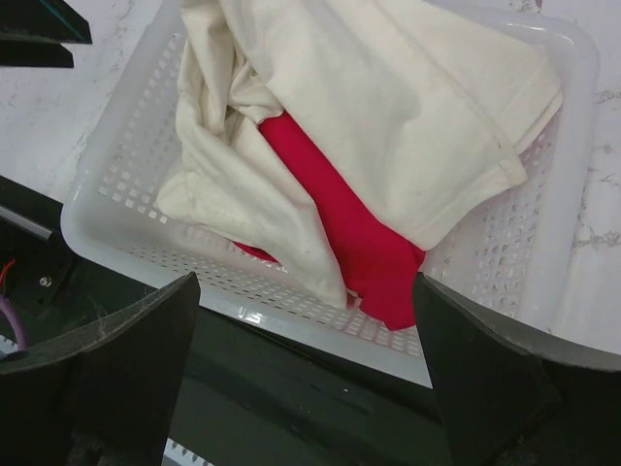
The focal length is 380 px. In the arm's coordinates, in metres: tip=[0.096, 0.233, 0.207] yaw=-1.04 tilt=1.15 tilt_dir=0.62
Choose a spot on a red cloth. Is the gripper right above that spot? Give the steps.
Red cloth: at (380, 262)
Where the gripper would land: (344, 313)
Offset right in the image ~ 0.030 m
Offset up in the image ~ 0.039 m
Image right, in the arm's axes = (cos(yaw), sin(yaw)) = (cos(-1.04), sin(-1.04)) = (0.506, -0.862)
Image up, in the arm's axes = (-sin(yaw), cos(yaw)) = (0.862, 0.506)
Move = offset right * image right + offset up * image up = 0.030 * (0.506, -0.862) + 0.039 * (0.862, 0.506) = (0.049, -0.006) m
Goal = tip + move = (0.096, 0.233) + (0.049, -0.006) = (0.145, 0.227) m
Distance to move = sqrt(0.049**2 + (-0.006)**2) = 0.049 m
Lined up (within 0.02 m)? 0.049 >= 0.02, so no
